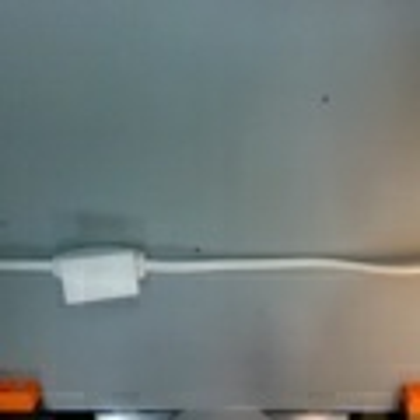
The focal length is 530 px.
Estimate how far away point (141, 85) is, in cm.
31.3
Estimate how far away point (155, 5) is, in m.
0.30
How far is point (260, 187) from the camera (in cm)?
33.3
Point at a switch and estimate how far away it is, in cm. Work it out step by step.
Position in the image: (96, 274)
Edges: (54, 274), (141, 274)
Size in pixels = 141 − 54 = 87 px
True size ≈ 5.4 cm
Depth = focal length × true size / size in pixels = 530 × 5.4 / 87 = 32.9 cm
